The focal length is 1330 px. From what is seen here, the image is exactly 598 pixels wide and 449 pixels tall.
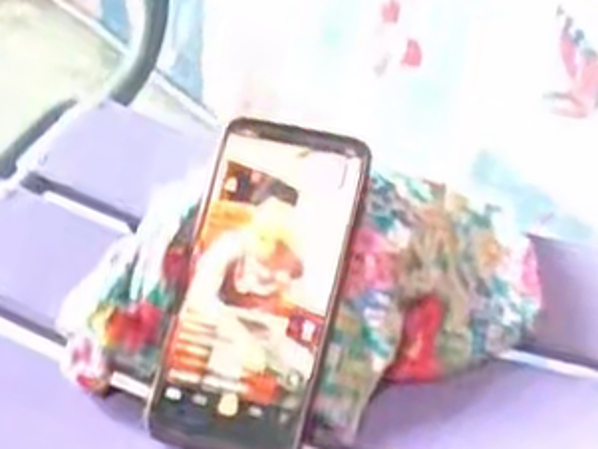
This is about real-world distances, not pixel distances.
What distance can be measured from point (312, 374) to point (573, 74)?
18.48 inches

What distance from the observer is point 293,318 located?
641 millimetres

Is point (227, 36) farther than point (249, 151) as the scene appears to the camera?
Yes

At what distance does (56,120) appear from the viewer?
32.61 inches

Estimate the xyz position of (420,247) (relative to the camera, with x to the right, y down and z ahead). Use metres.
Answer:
(0.061, 0.011, 0.669)

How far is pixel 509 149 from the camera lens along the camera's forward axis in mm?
1112

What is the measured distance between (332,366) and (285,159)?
0.107m

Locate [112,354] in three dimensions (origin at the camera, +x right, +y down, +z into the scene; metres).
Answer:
(-0.091, 0.064, 0.659)

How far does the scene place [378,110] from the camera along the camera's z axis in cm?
122.6

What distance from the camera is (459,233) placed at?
0.667 metres

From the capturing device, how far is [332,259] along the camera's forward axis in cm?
65.4

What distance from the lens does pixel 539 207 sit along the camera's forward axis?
114.5 cm

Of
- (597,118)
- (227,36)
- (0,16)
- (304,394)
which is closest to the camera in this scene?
(304,394)

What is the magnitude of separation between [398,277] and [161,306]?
117mm

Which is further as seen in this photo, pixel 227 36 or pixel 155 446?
pixel 227 36

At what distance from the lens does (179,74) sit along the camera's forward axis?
154.5 cm

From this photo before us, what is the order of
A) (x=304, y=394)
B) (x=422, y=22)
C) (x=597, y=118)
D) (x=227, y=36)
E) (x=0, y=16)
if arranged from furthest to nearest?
(x=0, y=16) > (x=227, y=36) > (x=422, y=22) > (x=597, y=118) > (x=304, y=394)

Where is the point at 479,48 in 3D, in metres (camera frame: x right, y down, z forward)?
(0.151, -0.147, 1.108)

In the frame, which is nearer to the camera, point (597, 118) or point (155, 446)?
point (155, 446)

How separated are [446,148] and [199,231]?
21.65 inches

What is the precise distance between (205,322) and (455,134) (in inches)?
22.08

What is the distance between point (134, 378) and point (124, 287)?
0.148 feet

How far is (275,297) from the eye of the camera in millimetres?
651
